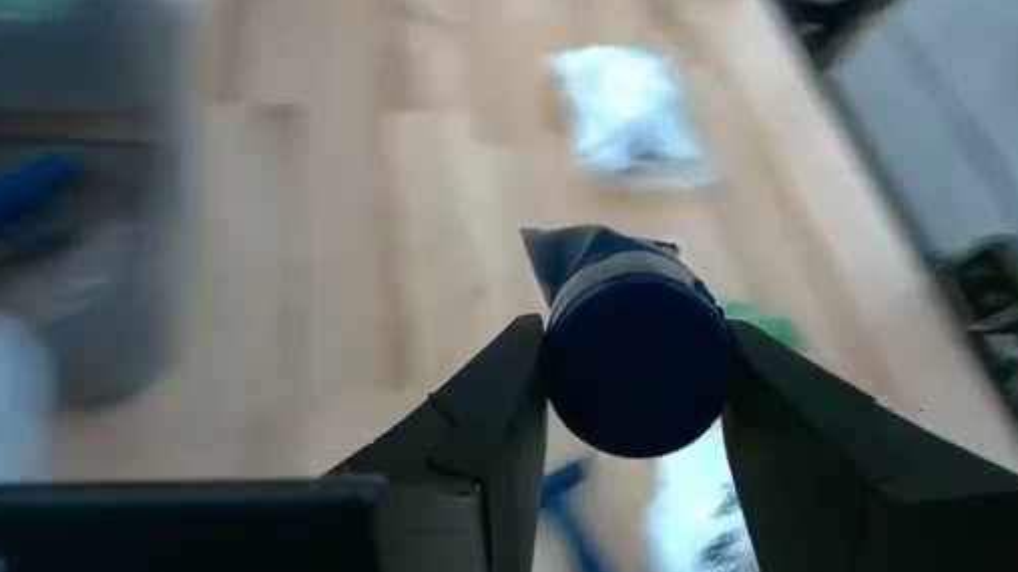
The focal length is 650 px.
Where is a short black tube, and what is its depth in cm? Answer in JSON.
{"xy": [631, 344], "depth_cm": 9.4}
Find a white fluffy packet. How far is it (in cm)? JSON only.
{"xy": [623, 111], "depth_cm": 37.4}
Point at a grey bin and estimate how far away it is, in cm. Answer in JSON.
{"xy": [65, 167], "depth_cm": 24.3}
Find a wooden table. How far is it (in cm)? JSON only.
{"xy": [386, 147], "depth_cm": 33.3}
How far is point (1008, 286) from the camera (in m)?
0.359
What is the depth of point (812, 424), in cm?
7.0
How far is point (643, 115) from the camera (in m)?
0.377
